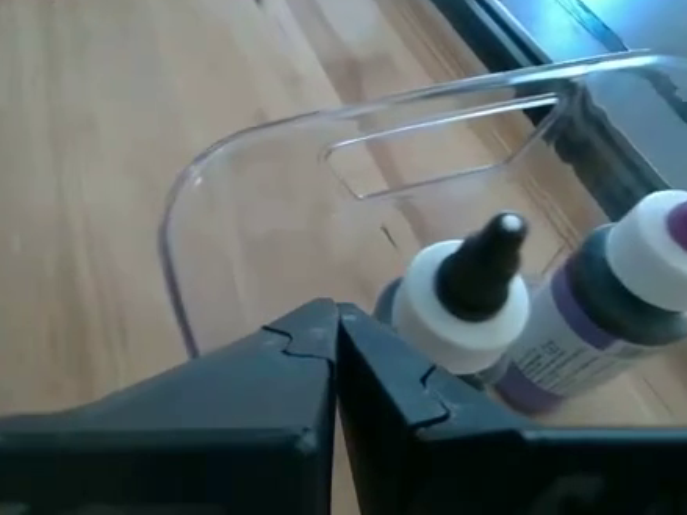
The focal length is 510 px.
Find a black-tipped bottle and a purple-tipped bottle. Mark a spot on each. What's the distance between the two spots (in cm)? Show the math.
Black-tipped bottle: at (460, 295), depth: about 12.7 cm
Purple-tipped bottle: at (628, 298), depth: about 12.4 cm
Difference in the image plane: about 4.1 cm
Depth difference = 12.7 - 12.4 = 0.3 cm
Distance = sqrt(difference in the image plane^2 + depth difference^2) = sqrt(4.1^2 + 0.3^2) = 4.1 cm
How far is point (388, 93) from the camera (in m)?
0.290
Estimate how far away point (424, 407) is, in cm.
6.2
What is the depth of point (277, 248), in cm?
23.0
